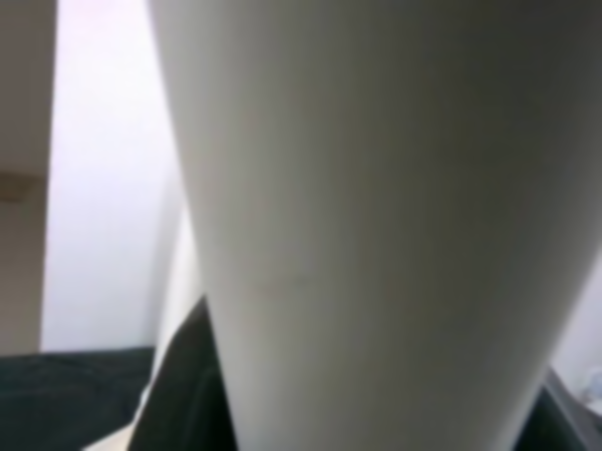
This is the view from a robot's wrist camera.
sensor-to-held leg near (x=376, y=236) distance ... 1.9 in
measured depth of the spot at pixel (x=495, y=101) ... 1.7 in
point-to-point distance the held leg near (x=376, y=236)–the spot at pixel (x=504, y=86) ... 0.9 in
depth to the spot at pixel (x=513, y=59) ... 1.8 in
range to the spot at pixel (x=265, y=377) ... 2.4 in
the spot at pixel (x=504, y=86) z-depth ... 1.7 in
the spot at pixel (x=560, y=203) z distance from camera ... 2.1 in
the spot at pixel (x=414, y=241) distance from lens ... 1.9 in
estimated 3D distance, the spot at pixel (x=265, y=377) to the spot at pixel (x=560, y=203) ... 2.0 in
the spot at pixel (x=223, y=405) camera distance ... 2.5 in
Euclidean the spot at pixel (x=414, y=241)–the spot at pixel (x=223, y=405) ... 1.7 in
